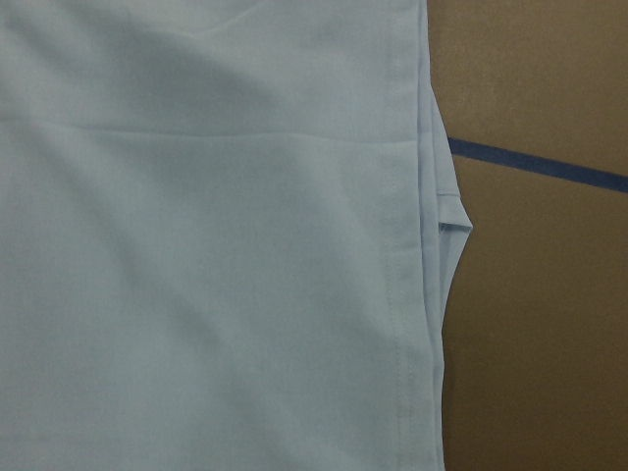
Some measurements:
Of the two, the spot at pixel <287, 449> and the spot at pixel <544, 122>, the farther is the spot at pixel <544, 122>.
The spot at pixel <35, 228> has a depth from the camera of 25.4 cm.
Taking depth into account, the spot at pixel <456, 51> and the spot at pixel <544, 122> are 6.7 cm apart.
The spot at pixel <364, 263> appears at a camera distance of 24.8 cm.
